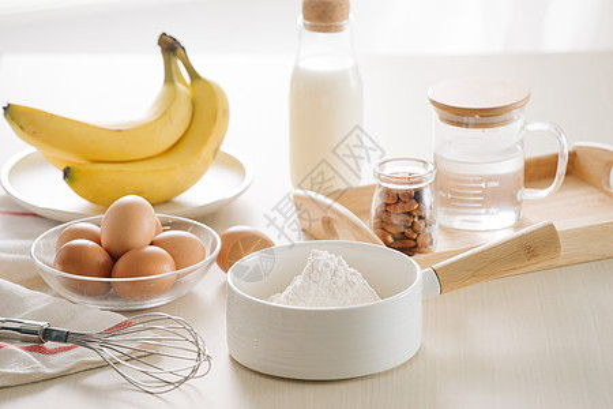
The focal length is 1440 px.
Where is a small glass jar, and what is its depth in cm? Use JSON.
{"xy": [405, 205], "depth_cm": 130.3}
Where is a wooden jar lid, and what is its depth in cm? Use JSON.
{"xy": [478, 97], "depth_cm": 136.4}
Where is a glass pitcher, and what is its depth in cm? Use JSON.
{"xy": [485, 153], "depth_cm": 137.9}
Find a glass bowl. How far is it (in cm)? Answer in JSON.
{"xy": [111, 296], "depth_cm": 123.7}
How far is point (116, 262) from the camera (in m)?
1.247
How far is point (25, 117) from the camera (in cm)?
140.8
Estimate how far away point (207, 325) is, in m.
1.237
